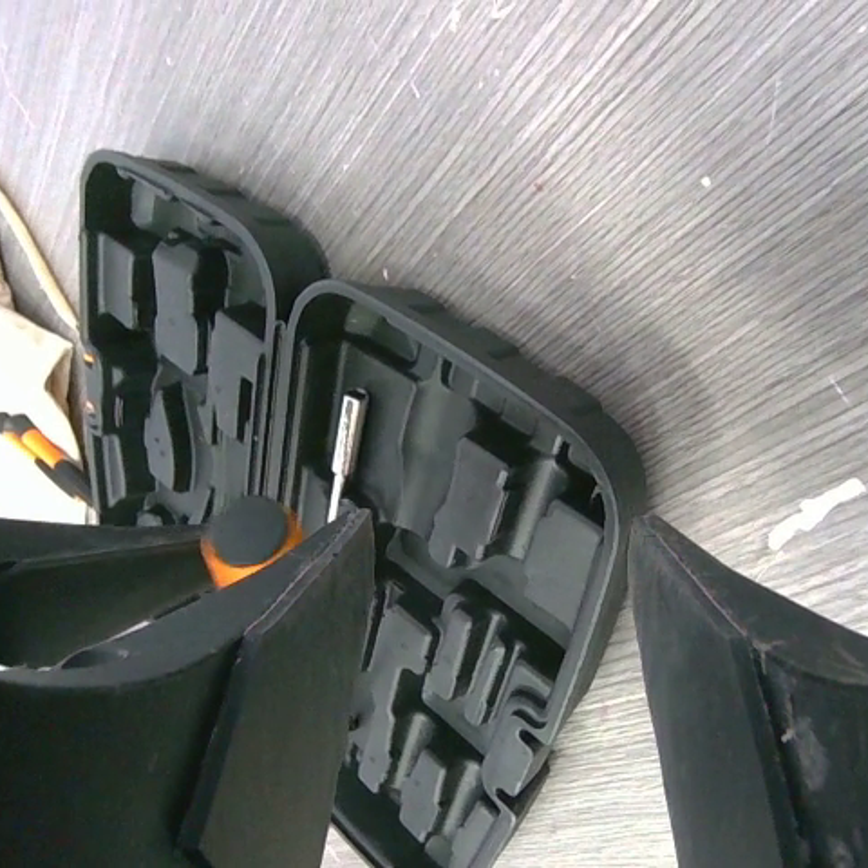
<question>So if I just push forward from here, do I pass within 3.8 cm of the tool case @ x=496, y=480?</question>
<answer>No.</answer>
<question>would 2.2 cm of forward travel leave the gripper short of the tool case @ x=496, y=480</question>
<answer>Yes.</answer>
